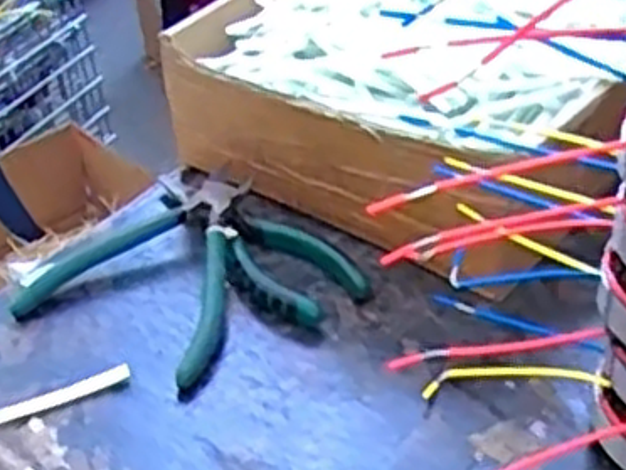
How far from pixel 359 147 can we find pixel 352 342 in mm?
104

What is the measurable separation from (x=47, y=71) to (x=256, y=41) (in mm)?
834

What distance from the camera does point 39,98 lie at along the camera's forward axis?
141.0cm

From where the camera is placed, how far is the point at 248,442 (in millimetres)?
482

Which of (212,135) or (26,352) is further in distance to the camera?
(212,135)

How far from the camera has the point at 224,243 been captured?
0.56 meters

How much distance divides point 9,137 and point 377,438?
103.3 cm

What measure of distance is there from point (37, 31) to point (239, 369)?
0.96m

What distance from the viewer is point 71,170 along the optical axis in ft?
4.04

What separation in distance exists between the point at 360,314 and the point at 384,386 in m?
0.05

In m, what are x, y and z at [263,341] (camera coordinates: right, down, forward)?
(-0.025, 0.053, 0.532)

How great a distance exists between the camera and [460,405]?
0.50 meters

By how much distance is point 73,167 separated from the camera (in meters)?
1.23

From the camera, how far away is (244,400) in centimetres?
50.2

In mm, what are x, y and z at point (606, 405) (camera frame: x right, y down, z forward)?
(125, 72, 461)

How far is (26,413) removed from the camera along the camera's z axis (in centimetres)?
49.4

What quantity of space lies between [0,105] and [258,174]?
2.817 feet

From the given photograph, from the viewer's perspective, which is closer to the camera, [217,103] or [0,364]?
[0,364]

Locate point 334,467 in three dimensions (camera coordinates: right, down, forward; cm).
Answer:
(0.9, 10.2, 47.1)

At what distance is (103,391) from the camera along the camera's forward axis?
50.7 cm
